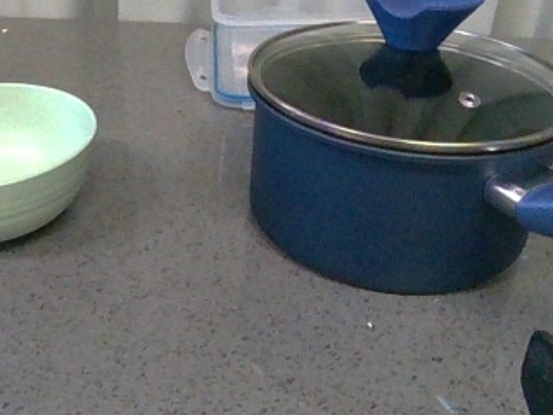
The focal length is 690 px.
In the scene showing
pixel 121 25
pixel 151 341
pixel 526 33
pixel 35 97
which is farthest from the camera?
pixel 526 33

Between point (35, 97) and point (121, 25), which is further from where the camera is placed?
point (121, 25)

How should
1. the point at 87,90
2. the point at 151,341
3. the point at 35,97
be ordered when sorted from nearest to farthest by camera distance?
the point at 151,341, the point at 35,97, the point at 87,90

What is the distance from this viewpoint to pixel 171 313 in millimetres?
329

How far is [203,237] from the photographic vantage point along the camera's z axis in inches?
15.21

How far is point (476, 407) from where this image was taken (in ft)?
0.98

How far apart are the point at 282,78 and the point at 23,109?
0.569 ft

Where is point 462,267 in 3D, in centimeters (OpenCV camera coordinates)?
(8.9, 2.9, 35.2)

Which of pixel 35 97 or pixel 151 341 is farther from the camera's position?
pixel 35 97

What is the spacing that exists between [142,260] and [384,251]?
12.4 cm

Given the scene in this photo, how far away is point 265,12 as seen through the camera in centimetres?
70.7

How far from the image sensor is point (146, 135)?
1.614 ft

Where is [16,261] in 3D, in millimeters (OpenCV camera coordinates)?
(-138, 29, 352)

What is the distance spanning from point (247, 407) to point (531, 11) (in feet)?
1.99

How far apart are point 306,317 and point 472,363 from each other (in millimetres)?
75

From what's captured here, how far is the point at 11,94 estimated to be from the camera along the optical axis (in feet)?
1.36

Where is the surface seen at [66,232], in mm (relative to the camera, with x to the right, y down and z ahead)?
(-119, 14, 379)

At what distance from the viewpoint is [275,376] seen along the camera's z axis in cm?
30.2

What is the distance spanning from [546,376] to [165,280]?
0.27 m

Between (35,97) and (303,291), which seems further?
(35,97)

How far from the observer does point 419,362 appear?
319 millimetres

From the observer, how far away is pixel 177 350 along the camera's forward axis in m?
0.31

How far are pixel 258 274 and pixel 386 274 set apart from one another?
64mm
